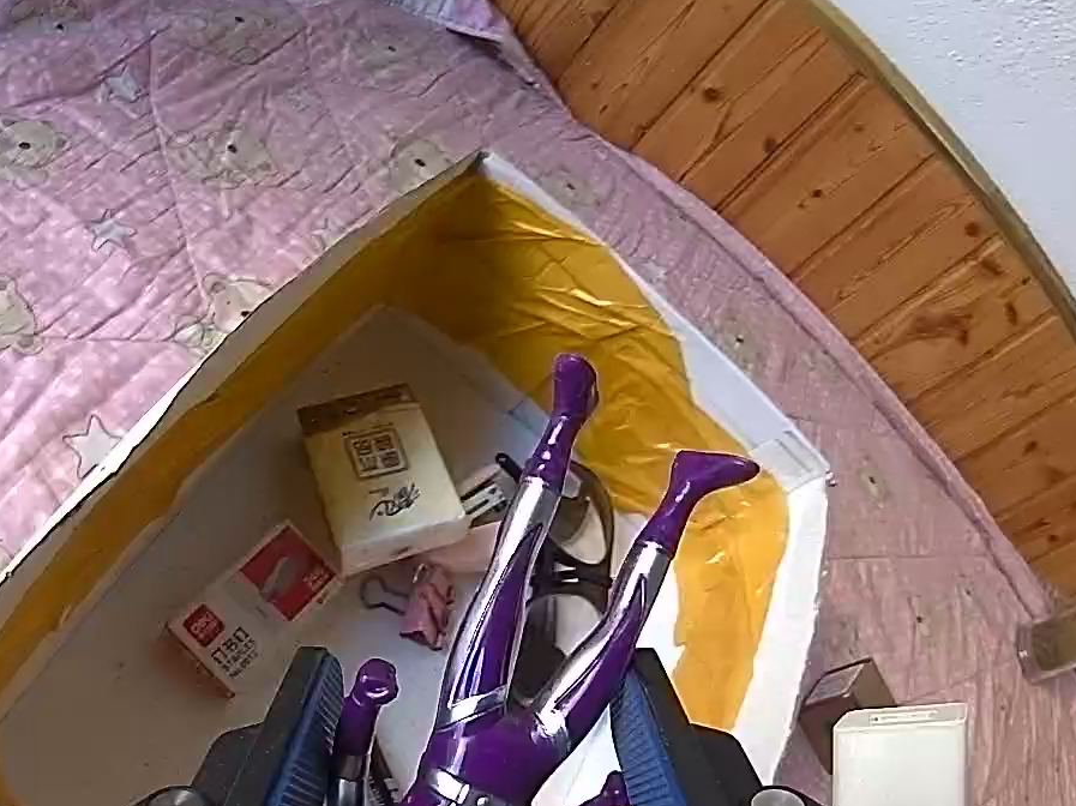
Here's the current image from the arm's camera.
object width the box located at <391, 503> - 5.2 cm.
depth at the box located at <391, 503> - 29.4 cm.
